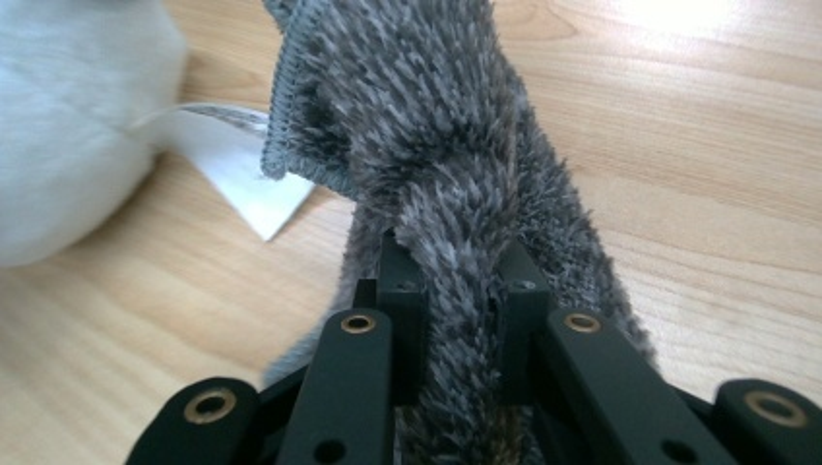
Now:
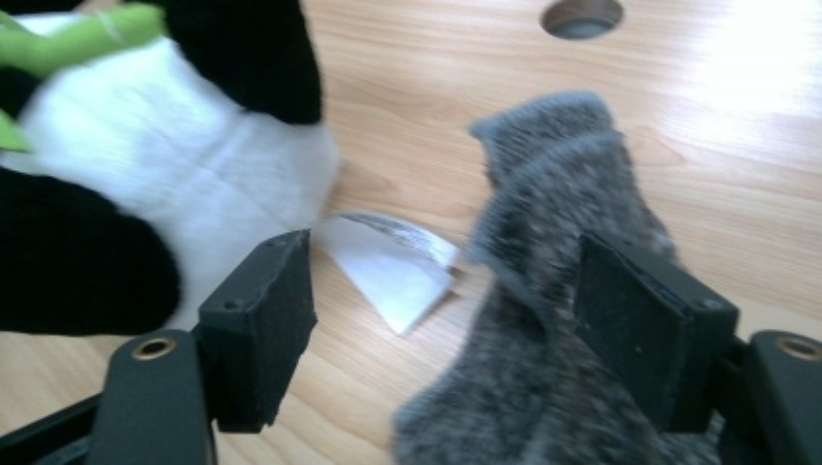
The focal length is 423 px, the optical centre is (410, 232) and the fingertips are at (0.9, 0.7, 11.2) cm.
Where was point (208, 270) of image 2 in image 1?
[0, 181]
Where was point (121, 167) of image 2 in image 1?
out of view
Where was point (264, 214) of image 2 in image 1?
[66, 107]
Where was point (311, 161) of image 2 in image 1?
[131, 42]
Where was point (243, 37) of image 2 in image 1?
out of view
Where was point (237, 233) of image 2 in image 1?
[28, 133]
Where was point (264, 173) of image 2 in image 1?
[54, 54]
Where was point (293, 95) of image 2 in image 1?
out of view
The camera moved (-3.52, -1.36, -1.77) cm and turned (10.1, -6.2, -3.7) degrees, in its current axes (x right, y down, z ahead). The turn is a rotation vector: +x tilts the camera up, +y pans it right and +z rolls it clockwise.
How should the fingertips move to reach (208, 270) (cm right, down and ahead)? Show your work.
Match in image 1: (0, 181)
Lens distortion: small
With the camera's turn undone = (0, 181) rotated by (-10.1, 6.2, 3.7) degrees = (85, 235)
Disparity in x = 85 - 208 = -123 px
Pixels from centre = 85 - 410 = -325 px
Depth = (focal length * move right - pixels from centre * move ahead) / disparity = (423 * (-3.52) - (-325) * (-1.77)) / (-123) = (-1488.96 - 575.25) / (-123) = -2064.21 / (-123) = 16.8 cm
Right of the camera = (x - centre x) * depth / focal length = (208 - 410) * 16.8 / 423 = -8.0 cm
Down from the camera = (y - centre y) * depth / focal length = (270 - 232) * 16.8 / 423 = 1.5 cm
From the fingertips = (right, down, depth) - fingertips = (-8.0, 1.5, 16.8) - (0.9, 0.7, 11.2) = (-8.9, 0.8, 5.6) cm
Is that point where the fingertips would close? no
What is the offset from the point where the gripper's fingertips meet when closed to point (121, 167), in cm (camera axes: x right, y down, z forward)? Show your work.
Match in image 1: out of view, so can't triangulate
Estimated depth ≈ 14.2 cm
Right of the camera = (x - centre x) * depth / focal length = (121 - 410) * 14.2 / 423 = -9.7 cm
Down from the camera = (y - centre y) * depth / focal length = (167 - 232) * 14.2 / 423 = -2.2 cm
From the fingertips = (right, down, depth) - fingertips = (-9.7, -2.2, 14.2) - (0.9, 0.7, 11.2) = (-10.6, -2.9, 3.0) cm
Is that point where the fingertips would close? no
